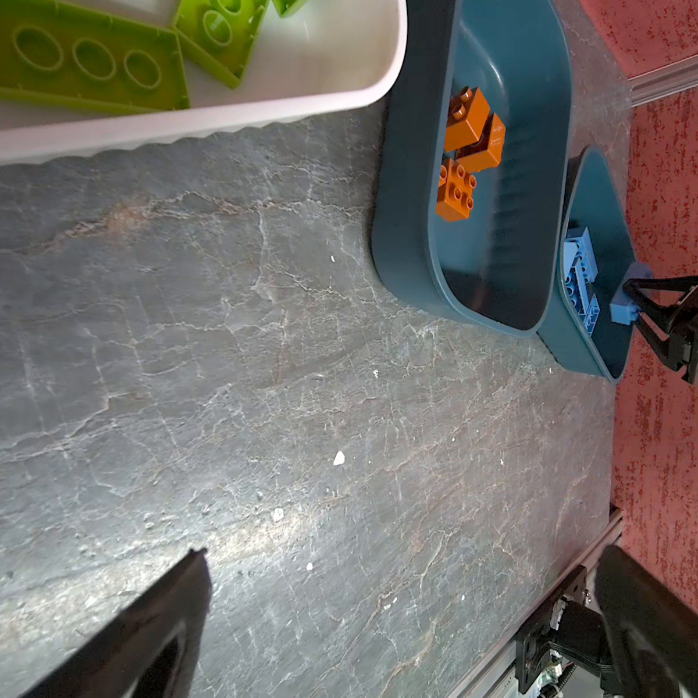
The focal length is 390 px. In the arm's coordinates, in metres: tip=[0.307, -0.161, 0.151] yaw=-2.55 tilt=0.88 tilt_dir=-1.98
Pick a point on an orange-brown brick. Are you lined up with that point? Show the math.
Orange-brown brick: at (467, 114)
Where the gripper would land if it went straight down: (190, 449)
Gap right in the image ≈ 0.175 m
Gap up in the image ≈ 0.199 m
Image right, in the arm's axes = (cos(yaw), sin(yaw)) = (cos(-2.55), sin(-2.55)) = (-0.830, -0.558)
Image up, in the arm's axes = (-sin(yaw), cos(yaw)) = (0.558, -0.830)
Move = gap right × image right + gap up × image up = 0.175 × (-0.830, -0.558) + 0.199 × (0.558, -0.830) = (-0.034, -0.263) m
Goal = tip + move = (0.307, -0.161) + (-0.034, -0.263) = (0.273, -0.424) m
Length of the move = √((-0.034)² + (-0.263)²) = 0.265 m
Lined up (within 0.02 m)? 0.265 ≥ 0.02, so no
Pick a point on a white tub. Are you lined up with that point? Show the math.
White tub: at (347, 64)
Where the gripper would land if it went straight down: (190, 449)
Gap right in the image ≈ 0.068 m
Gap up in the image ≈ 0.185 m
Image right, in the arm's axes = (cos(yaw), sin(yaw)) = (cos(-2.55), sin(-2.55)) = (-0.830, -0.558)
Image up, in the arm's axes = (-sin(yaw), cos(yaw)) = (0.558, -0.830)
Move = gap right × image right + gap up × image up = 0.068 × (-0.830, -0.558) + 0.185 × (0.558, -0.830) = (0.047, -0.191) m
Goal = tip + move = (0.307, -0.161) + (0.047, -0.191) = (0.354, -0.352) m
Length of the move = √(0.047² + (-0.191)²) = 0.197 m
Lined up (within 0.02 m)? 0.197 ≥ 0.02, so no
